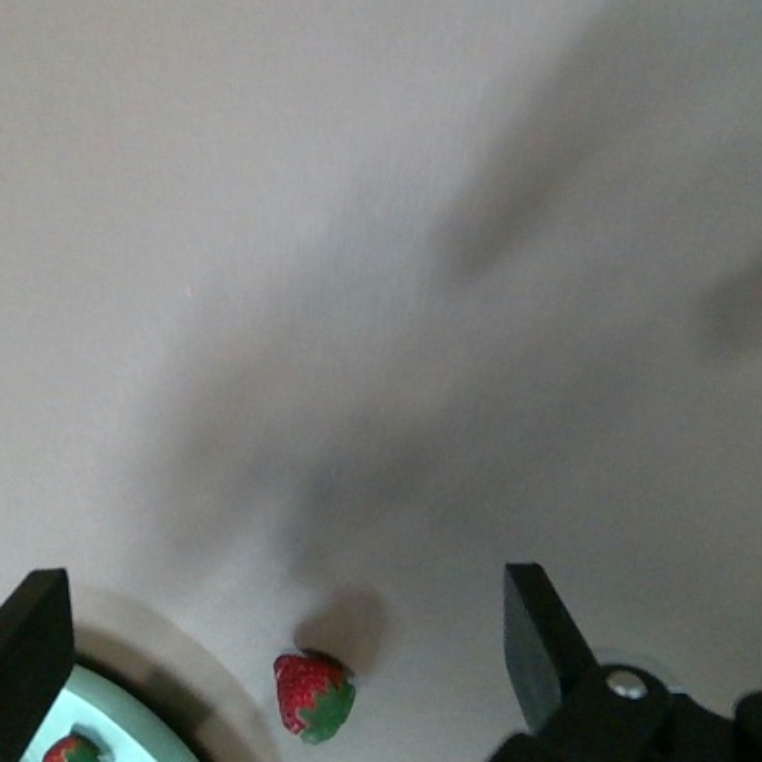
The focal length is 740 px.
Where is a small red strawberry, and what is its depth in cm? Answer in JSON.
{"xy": [314, 681], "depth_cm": 30.1}
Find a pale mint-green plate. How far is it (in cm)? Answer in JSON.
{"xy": [97, 709], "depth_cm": 35.3}
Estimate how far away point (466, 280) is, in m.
0.221
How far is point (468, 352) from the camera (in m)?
0.230
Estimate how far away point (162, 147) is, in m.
0.246
